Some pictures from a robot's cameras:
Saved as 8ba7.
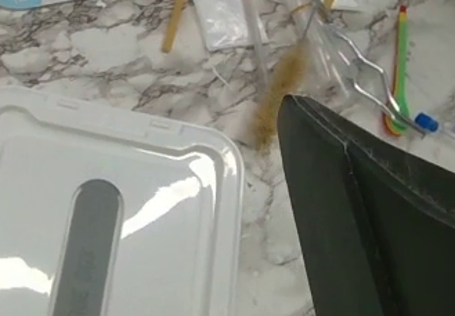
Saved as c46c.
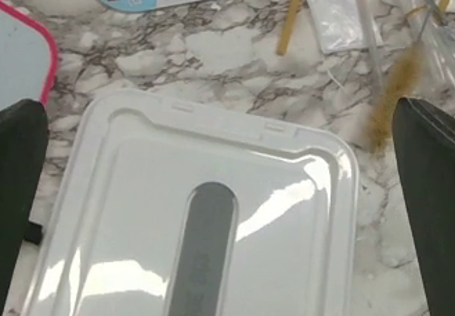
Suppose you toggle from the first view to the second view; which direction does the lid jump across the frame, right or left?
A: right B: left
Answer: A
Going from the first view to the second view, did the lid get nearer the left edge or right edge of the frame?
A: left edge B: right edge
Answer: B
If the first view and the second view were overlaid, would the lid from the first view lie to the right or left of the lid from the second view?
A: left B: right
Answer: A
